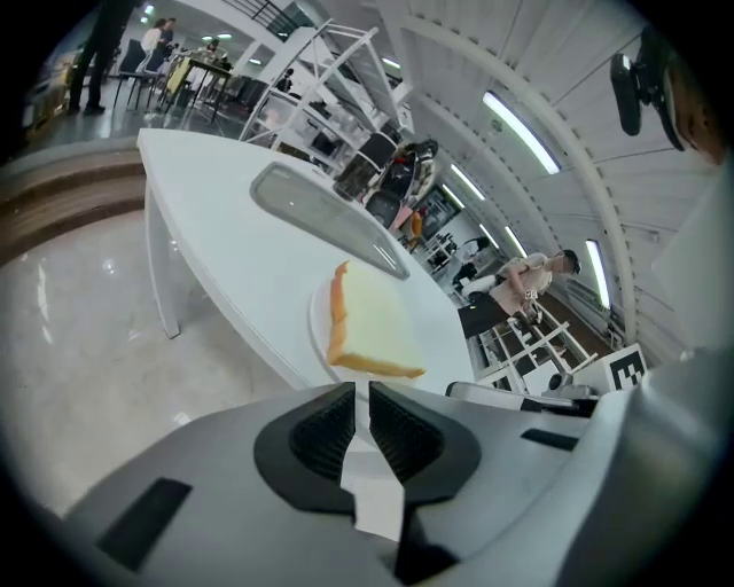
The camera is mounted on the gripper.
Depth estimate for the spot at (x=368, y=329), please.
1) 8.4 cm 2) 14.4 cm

2) 14.4 cm

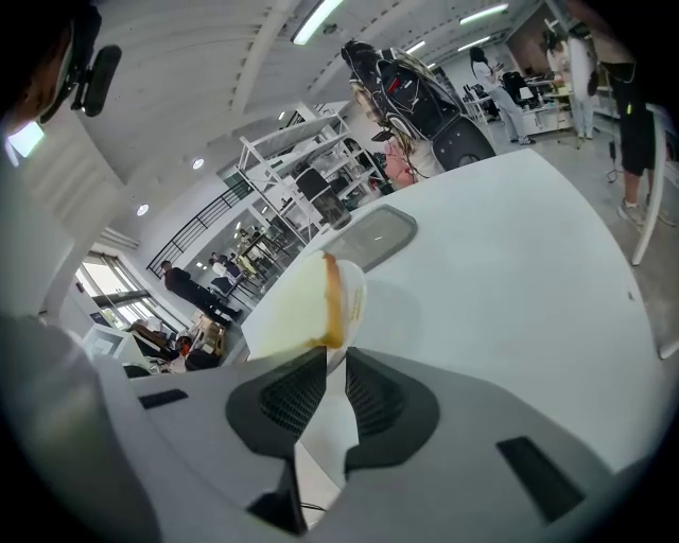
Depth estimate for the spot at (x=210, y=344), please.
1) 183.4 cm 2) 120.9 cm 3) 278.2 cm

1) 183.4 cm

